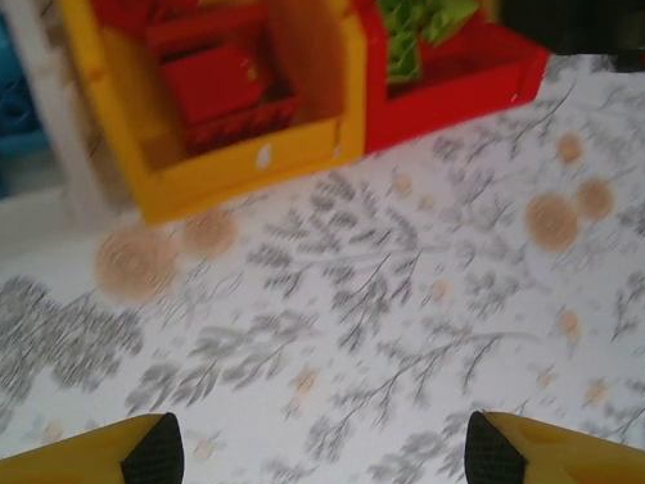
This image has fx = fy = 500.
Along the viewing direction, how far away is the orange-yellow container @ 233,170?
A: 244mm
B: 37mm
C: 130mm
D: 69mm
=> A: 244mm
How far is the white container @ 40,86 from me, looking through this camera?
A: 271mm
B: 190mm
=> B: 190mm
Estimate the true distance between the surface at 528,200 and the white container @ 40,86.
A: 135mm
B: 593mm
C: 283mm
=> C: 283mm
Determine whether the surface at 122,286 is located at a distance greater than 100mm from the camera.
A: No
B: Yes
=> B: Yes
